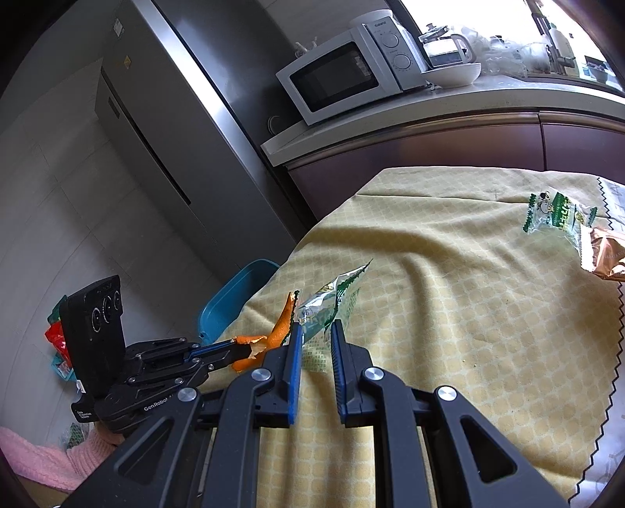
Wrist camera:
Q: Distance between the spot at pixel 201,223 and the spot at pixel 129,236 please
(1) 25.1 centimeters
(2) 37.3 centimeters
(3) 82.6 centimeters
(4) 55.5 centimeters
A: 4
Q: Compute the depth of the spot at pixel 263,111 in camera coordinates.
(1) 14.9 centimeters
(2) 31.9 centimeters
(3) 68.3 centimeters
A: 3
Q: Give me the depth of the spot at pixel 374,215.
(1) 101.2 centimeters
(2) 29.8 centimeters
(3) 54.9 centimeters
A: 2
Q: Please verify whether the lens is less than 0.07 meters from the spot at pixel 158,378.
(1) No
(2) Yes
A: 1
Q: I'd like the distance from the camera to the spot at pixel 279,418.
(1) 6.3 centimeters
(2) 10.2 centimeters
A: 1
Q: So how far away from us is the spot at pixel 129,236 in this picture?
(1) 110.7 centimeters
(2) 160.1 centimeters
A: 1
